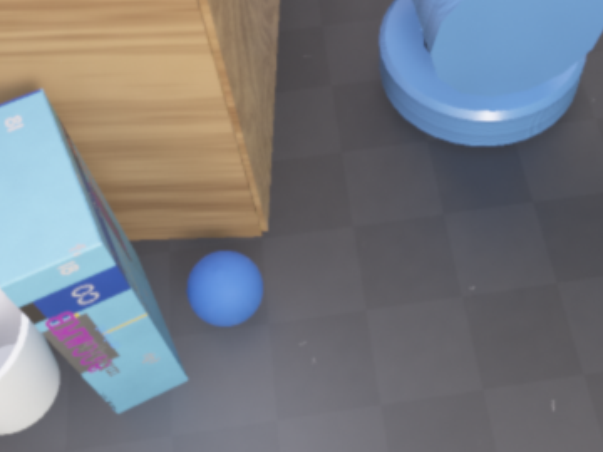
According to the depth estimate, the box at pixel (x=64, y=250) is 328 millimeters from the camera.
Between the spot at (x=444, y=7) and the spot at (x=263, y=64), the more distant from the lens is the spot at (x=263, y=64).
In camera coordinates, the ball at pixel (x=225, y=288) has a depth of 448 millimeters.
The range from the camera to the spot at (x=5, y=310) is 455 millimeters.
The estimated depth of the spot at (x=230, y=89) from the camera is 392 millimeters.
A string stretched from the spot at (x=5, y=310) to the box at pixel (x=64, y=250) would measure 148 millimeters.
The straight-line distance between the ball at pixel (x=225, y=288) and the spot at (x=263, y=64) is 151 millimeters.
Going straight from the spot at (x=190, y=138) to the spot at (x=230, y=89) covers 42 millimeters.
